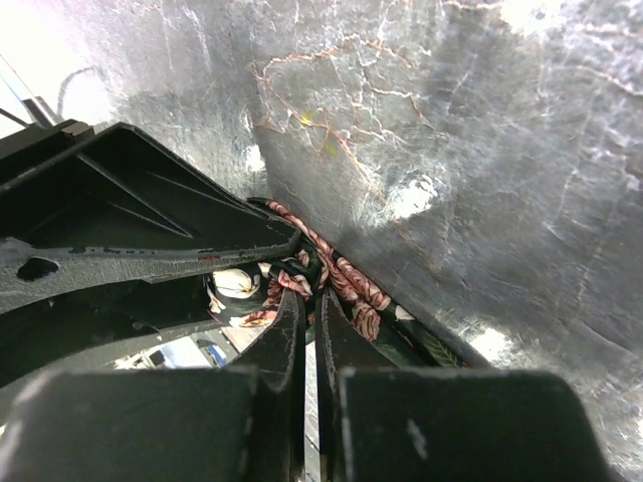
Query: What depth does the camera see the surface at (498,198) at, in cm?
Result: About 8.5 cm
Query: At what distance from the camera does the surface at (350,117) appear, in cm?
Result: About 10.5 cm
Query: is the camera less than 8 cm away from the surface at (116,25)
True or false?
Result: False
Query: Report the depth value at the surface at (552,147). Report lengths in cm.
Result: About 7.2 cm
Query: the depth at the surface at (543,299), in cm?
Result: About 8.9 cm
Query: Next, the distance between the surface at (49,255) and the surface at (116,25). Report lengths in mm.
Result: About 136 mm
